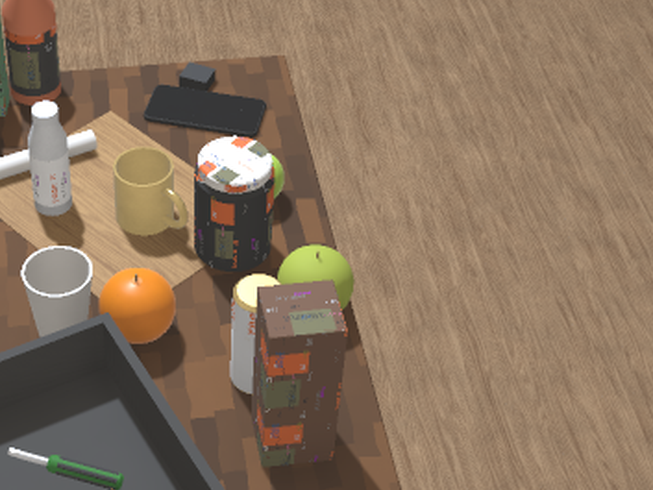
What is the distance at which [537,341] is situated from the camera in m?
2.540

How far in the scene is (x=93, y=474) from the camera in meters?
1.307

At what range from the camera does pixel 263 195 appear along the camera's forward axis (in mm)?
1532

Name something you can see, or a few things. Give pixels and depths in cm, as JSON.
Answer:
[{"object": "screwdriver", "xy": [74, 470], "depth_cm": 130.6}, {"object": "phone", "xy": [206, 110], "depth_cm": 179.7}, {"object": "box", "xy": [296, 372], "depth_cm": 131.8}]

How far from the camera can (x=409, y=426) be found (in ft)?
7.814

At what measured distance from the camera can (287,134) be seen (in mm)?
1786

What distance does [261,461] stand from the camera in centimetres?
140.9

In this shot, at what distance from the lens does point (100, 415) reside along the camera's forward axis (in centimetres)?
144.0

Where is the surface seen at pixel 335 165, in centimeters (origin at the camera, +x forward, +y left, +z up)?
(284.2, -1.8, 15.9)

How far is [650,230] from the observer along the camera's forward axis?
108.84 inches
